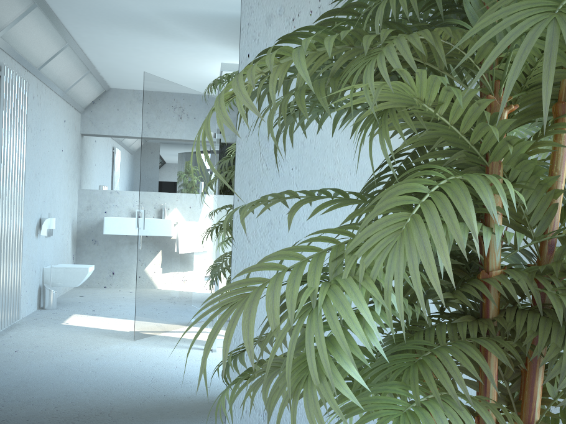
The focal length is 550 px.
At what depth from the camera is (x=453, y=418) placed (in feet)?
2.06

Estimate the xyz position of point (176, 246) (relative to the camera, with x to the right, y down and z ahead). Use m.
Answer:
(-0.36, 0.12, 1.86)

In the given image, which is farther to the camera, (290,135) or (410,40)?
(290,135)

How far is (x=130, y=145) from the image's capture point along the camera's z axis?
1836 mm

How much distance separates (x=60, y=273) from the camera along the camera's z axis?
1804 mm

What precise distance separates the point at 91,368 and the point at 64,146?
73 centimetres

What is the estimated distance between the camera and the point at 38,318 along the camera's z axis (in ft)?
5.89

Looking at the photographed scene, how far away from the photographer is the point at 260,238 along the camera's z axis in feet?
6.18

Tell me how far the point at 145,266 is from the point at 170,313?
0.59 feet

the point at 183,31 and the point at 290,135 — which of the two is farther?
the point at 183,31

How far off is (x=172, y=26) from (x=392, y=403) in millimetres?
1548

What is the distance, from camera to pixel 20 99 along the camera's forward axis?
5.86 feet

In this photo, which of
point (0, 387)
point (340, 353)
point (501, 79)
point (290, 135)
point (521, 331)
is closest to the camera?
point (340, 353)

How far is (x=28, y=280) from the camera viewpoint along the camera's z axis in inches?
70.5

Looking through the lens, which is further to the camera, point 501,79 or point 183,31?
point 183,31

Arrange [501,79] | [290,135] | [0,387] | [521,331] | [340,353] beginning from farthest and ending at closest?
[0,387] > [290,135] > [501,79] > [521,331] > [340,353]

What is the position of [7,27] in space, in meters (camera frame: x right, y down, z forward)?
(-0.88, -0.59, 1.78)

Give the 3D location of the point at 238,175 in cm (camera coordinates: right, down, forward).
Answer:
(-15, -12, 187)

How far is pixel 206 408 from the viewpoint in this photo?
1873 mm

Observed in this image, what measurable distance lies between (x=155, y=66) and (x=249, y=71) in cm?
129

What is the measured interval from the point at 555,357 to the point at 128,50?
160cm

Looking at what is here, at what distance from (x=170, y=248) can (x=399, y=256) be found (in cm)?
133

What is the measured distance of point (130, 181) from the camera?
1.84 meters
